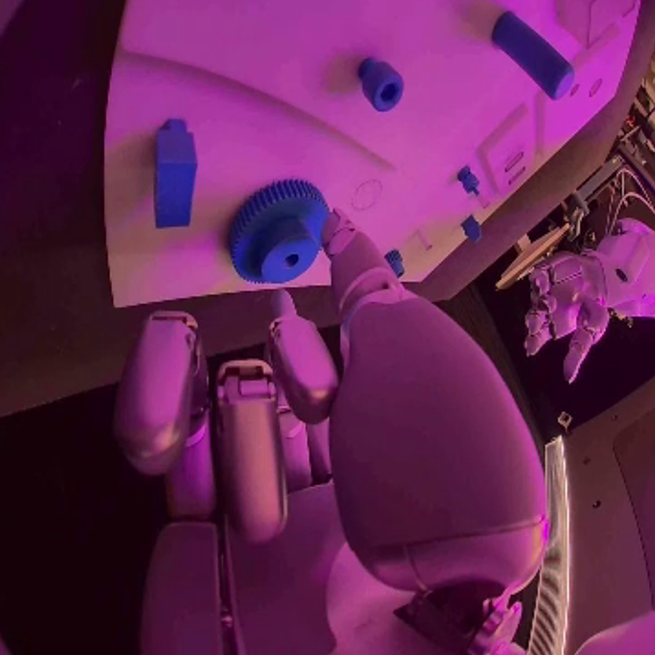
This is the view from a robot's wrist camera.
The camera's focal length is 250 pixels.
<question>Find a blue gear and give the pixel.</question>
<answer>column 277, row 231</answer>
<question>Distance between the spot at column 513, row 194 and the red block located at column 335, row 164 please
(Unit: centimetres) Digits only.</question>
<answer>not found</answer>
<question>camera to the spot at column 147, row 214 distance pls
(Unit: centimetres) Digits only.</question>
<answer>9.2</answer>
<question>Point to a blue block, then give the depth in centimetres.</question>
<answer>column 174, row 172, 6.1 centimeters</answer>
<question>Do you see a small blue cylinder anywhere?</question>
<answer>yes</answer>
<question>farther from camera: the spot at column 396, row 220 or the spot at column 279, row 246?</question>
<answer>spot at column 396, row 220</answer>
